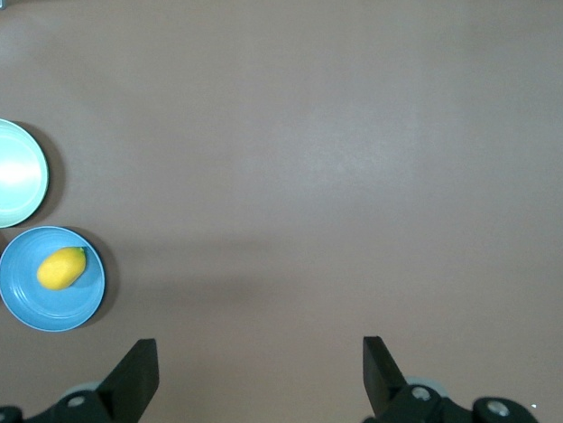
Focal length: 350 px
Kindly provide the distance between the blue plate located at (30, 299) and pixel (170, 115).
about 44.2 centimeters

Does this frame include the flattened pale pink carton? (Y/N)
N

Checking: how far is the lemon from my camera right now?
about 58.9 centimeters

